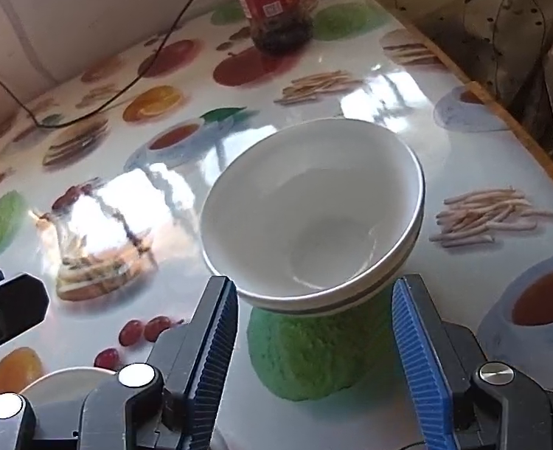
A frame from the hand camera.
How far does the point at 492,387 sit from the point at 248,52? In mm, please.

Estimated: 460 mm.

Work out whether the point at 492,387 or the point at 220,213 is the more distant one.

I think the point at 220,213.

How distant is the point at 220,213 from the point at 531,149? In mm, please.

Looks like 193 mm.

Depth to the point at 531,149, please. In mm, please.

The point at 531,149 sits about 250 mm away.

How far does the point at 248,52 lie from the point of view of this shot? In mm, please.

Close to 471 mm.

